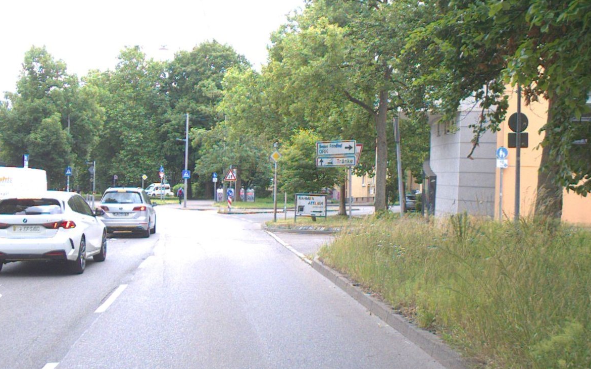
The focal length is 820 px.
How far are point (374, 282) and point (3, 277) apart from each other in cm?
685

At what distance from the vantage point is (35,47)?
7051cm

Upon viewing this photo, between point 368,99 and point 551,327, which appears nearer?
point 551,327

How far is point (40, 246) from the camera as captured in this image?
13.8 meters

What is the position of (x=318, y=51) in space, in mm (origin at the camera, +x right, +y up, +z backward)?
(821, 4578, -29664)

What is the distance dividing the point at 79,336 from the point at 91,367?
157cm

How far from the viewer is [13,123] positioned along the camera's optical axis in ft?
226

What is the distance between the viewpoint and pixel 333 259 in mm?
15451

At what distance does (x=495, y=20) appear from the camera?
6.82m

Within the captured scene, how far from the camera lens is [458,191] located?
118ft

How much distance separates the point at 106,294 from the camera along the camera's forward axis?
12163 mm

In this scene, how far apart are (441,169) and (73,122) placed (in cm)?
4124

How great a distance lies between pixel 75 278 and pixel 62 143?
181 feet

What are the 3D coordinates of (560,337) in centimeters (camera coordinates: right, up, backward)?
(176, -97, -556)

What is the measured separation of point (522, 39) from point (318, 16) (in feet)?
71.1

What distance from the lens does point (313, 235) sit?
2788cm

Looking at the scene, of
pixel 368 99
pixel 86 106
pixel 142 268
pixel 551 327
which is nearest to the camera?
pixel 551 327

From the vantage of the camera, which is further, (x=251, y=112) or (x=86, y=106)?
(x=86, y=106)

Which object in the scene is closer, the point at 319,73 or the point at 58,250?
the point at 58,250

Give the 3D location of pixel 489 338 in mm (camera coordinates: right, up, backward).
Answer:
(1587, -1214, -6837)

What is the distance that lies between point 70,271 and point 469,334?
8851 millimetres

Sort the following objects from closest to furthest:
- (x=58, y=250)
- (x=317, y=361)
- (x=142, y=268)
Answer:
(x=317, y=361) < (x=58, y=250) < (x=142, y=268)

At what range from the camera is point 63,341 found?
8.27 m
